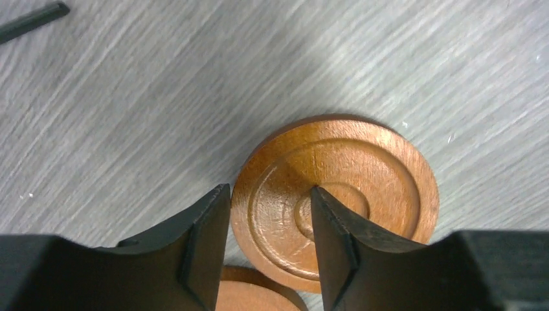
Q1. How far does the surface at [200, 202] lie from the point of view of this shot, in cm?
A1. 11.5cm

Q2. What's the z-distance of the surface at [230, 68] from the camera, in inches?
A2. 5.2in

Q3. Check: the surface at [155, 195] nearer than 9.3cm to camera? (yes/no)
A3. No

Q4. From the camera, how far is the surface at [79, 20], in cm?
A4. 12.7cm

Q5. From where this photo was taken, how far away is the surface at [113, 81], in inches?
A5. 5.4in

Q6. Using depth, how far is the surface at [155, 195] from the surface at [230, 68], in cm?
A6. 8.6cm

